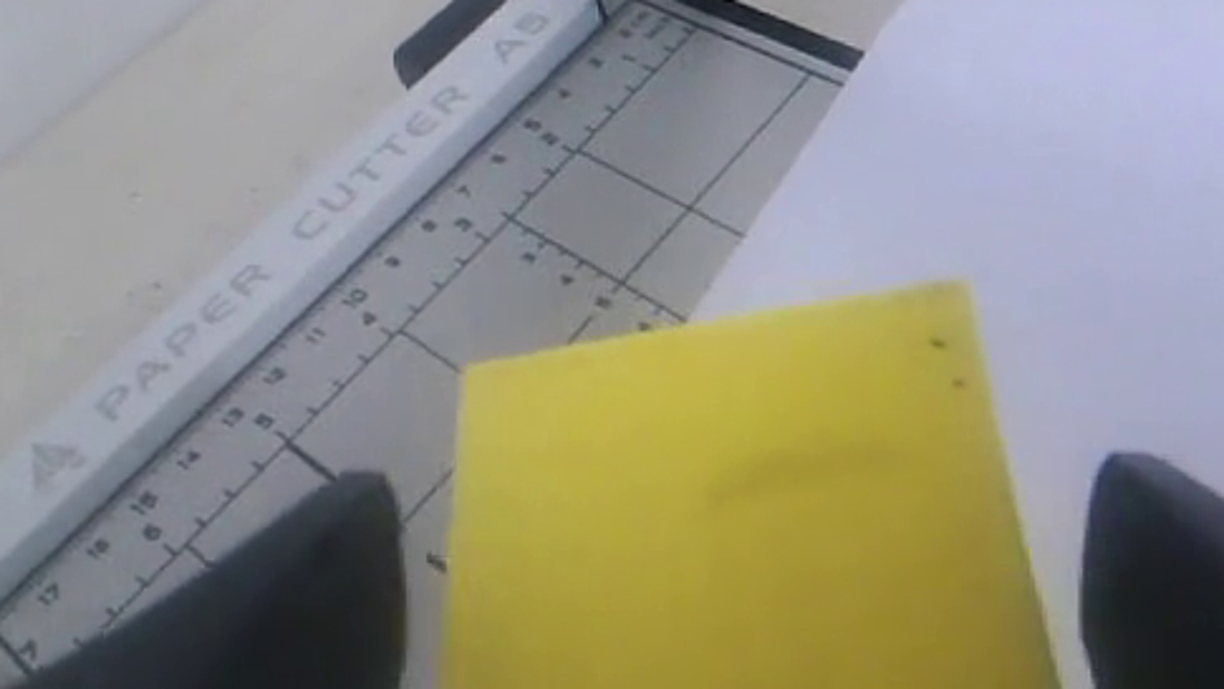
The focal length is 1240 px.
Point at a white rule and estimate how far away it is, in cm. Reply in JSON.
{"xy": [296, 263], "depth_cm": 24.7}
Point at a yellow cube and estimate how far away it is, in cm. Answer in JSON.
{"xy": [753, 654], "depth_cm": 12.9}
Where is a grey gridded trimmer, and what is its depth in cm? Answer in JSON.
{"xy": [574, 200], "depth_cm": 25.1}
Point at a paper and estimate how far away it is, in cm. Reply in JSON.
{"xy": [1157, 200], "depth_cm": 22.7}
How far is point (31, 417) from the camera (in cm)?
29.3
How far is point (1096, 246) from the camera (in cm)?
22.4
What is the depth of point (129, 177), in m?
0.339
